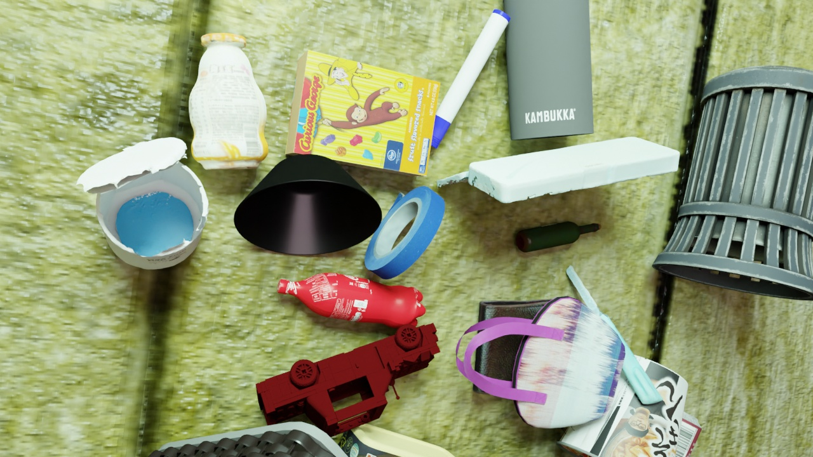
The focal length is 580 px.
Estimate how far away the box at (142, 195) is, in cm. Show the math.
Edges: (123, 149), (180, 262)
Actual span ≈ 9.3 cm
Span in the image = √((180 - 123)² + (262 - 149)²) = 127 px
Depth = focal length · actual span / span in the image = 580 · 9.3 / 127 = 42.5 cm
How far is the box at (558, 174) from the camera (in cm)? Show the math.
Edges: (439, 187), (670, 148)
Actual span ≈ 22.7 cm
Span in the image = √((670 - 439)² + (187 - 148)²) = 234 px
Depth = focal length · actual span / span in the image = 580 · 22.7 / 234 = 56.3 cm
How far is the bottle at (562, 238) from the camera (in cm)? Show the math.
Edges: (514, 242), (600, 227)
Actual span ≈ 9.6 cm
Span in the image = √((600 - 514)² + (242 - 227)²) = 87 px
Depth = focal length · actual span / span in the image = 580 · 9.6 / 87 = 64.0 cm
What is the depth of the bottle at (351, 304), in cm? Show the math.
Edges: (277, 285), (425, 312)
Actual span ≈ 14.1 cm
Span in the image = √((425 - 277)² + (312 - 285)²) = 150 px
Depth = focal length · actual span / span in the image = 580 · 14.1 / 150 = 54.5 cm
